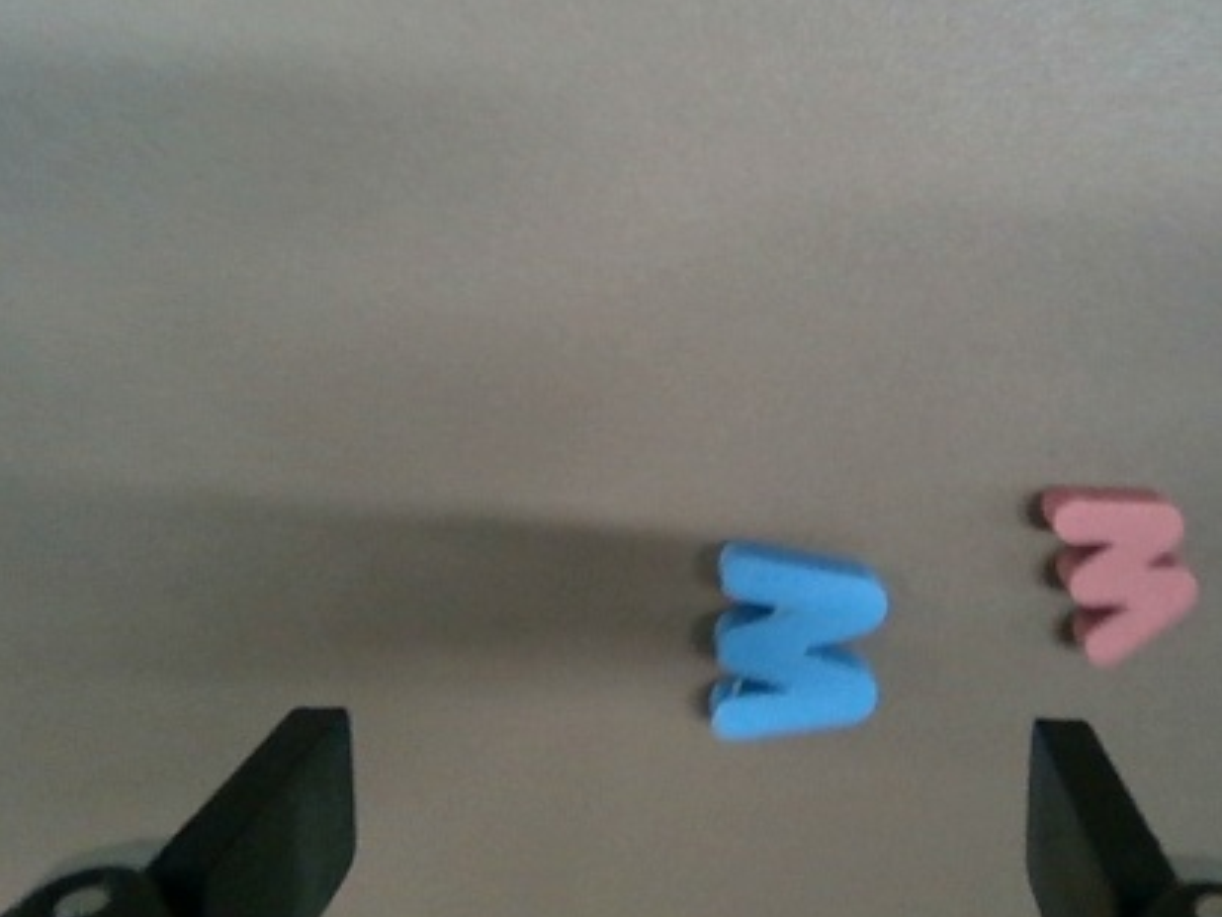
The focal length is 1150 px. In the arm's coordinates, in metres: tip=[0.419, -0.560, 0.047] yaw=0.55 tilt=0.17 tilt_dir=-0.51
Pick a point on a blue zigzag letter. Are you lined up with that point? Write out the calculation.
Blue zigzag letter: at (805, 606)
Going straight down, the gripper lands at: (685, 598)
Error right in the image ≈ 0.022 m
Error up in the image ≈ 0.002 m
Image right, in the arm's axes = (cos(yaw), sin(yaw)) = (cos(0.55), sin(0.55)) = (0.853, 0.523)
Image up, in the arm's axes = (-sin(yaw), cos(yaw)) = (-0.523, 0.853)
Move = error right × image right + error up × image up = 0.022 × (0.853, 0.523) + 0.002 × (-0.523, 0.853) = (0.018, 0.013) m
Target = tip + move = (0.419, -0.560) + (0.018, 0.013) = (0.437, -0.547) m
Distance to move = √(0.018² + 0.013²) = 0.022 m
Lined up (within 0.02 m)? 0.022 ≥ 0.02, so no
